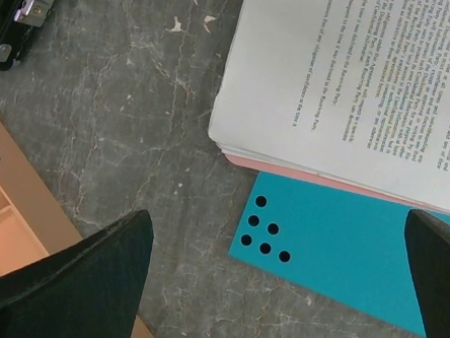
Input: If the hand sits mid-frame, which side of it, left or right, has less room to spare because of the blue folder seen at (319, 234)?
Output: right
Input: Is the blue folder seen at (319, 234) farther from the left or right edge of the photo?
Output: left
